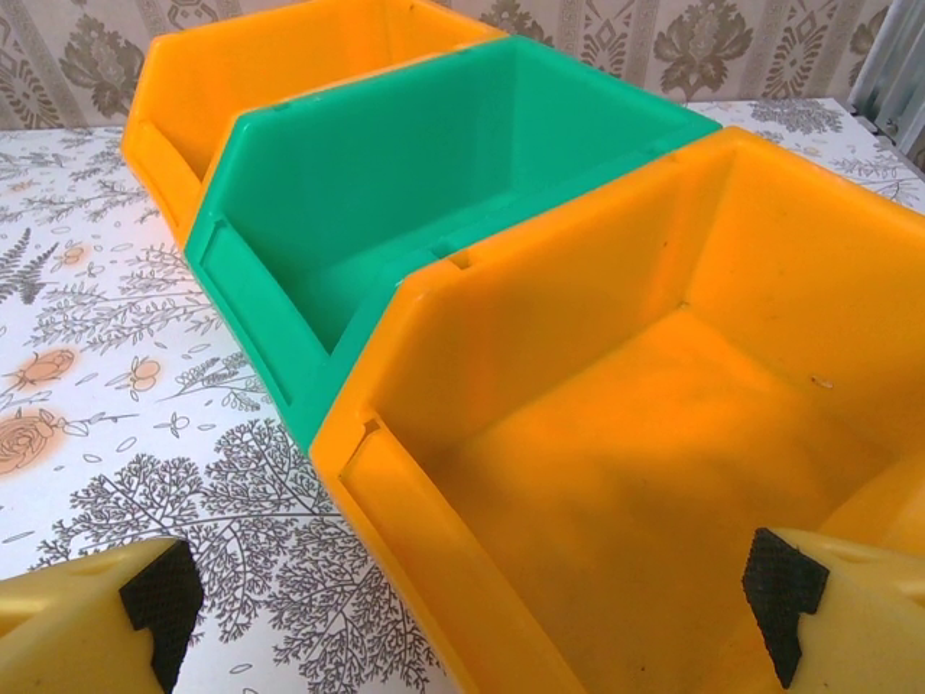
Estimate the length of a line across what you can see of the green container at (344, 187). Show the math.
True span ≈ 18.0 cm
Edge pixels: (226, 319), (563, 56)
Apparent span = sqrt((563 - 226)^2 + (319 - 56)^2) = 427 px
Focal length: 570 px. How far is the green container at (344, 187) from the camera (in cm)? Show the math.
Distance from the camera = focal length * true span / apparent span = 570 * 18.0 / 427 = 24.0 cm
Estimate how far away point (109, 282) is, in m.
0.276
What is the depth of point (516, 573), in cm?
17.4
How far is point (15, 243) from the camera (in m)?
0.301
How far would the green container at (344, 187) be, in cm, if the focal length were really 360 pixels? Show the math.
Distance from the camera = focal length * true span / apparent span = 360 * 18.0 / 427 = 15.2 cm
